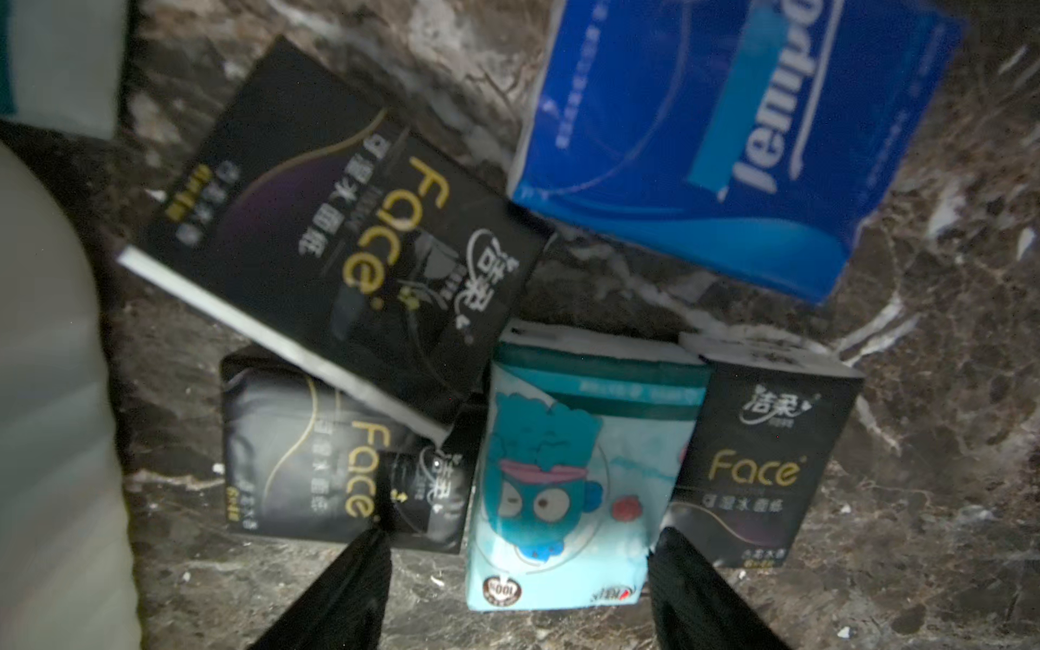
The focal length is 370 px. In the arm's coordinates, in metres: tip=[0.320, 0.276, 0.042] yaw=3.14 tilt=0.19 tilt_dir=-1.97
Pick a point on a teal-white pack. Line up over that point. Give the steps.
Teal-white pack: pixel (561, 478)
Where the gripper would land: (516, 540)
Offset right in the image ~ 0.010 m
Offset up in the image ~ 0.019 m
Image right, in the arm's axes = (cos(yaw), sin(yaw)) = (cos(3.14), sin(3.14)) = (-1.000, 0.002)
Image up, in the arm's axes = (-sin(yaw), cos(yaw)) = (-0.002, -1.000)
Move = offset right * image right + offset up * image up = 0.010 * (-1.000, 0.002) + 0.019 * (-0.002, -1.000) = (-0.010, -0.019) m
Target = tip + move = (0.320, 0.276) + (-0.010, -0.019) = (0.310, 0.257) m
Distance to move = sqrt((-0.010)**2 + (-0.019)**2) = 0.021 m
Lined up already (within 0.02 m)? 0.021 >= 0.02, so no
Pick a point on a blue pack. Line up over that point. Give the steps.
Blue pack: pixel (732, 142)
Where the gripper would land: (516, 540)
Offset right in the image ~ 0.039 m
Offset up in the image ~ 0.088 m
Image right, in the arm's axes = (cos(yaw), sin(yaw)) = (cos(3.14), sin(3.14)) = (-1.000, 0.002)
Image up, in the arm's axes = (-sin(yaw), cos(yaw)) = (-0.002, -1.000)
Move = offset right * image right + offset up * image up = 0.039 * (-1.000, 0.002) + 0.088 * (-0.002, -1.000) = (-0.039, -0.088) m
Target = tip + move = (0.320, 0.276) + (-0.039, -0.088) = (0.281, 0.188) m
Distance to move = sqrt((-0.039)**2 + (-0.088)**2) = 0.096 m
Lined up already (within 0.02 m)? 0.096 >= 0.02, so no
